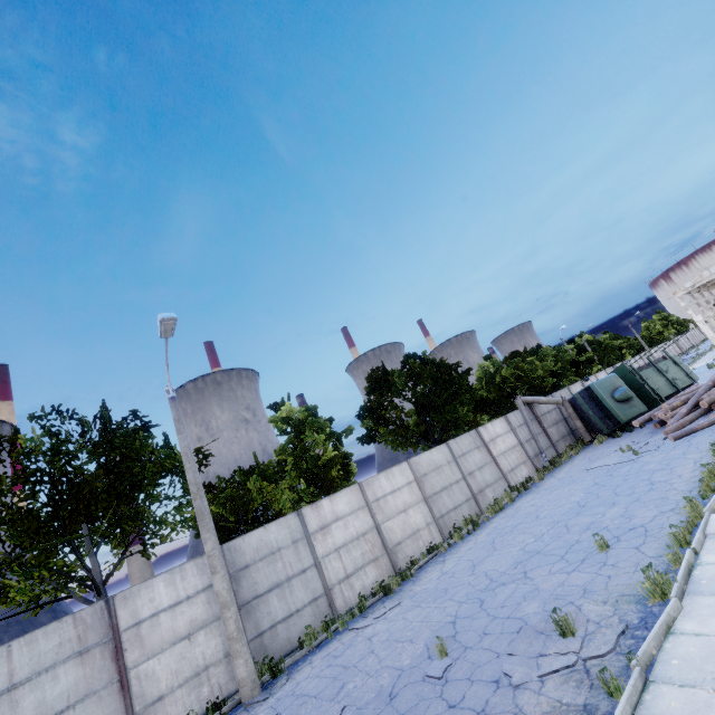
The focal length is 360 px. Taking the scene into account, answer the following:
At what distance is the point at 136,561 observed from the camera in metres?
75.6

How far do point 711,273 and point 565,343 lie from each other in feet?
52.9

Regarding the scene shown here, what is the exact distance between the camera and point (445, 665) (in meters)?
6.82

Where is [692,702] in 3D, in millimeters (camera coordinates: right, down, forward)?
(3824, 3939, 4086)

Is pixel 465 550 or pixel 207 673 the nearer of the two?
pixel 207 673

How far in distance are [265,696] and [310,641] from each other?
75.6 inches

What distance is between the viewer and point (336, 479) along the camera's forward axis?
51.4ft

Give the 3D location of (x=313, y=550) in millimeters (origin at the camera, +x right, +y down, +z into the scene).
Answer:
(-1572, 6865, 12734)

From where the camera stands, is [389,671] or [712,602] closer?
[712,602]

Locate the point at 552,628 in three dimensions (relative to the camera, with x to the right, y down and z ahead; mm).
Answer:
(3532, 4908, 6477)

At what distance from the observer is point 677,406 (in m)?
17.5

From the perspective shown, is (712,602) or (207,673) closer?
(712,602)

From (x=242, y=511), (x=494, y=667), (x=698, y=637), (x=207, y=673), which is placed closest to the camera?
(x=698, y=637)

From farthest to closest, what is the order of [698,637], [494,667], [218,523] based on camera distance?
[218,523]
[494,667]
[698,637]

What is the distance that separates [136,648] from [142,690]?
0.95 meters

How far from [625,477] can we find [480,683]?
1056 cm

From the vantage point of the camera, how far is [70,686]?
8594 millimetres

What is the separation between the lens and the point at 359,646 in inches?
369

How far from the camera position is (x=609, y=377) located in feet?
72.2

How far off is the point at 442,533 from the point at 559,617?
998cm

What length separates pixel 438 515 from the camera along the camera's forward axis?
16078 millimetres

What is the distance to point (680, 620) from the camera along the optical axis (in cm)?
533

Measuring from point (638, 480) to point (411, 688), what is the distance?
10.3 metres
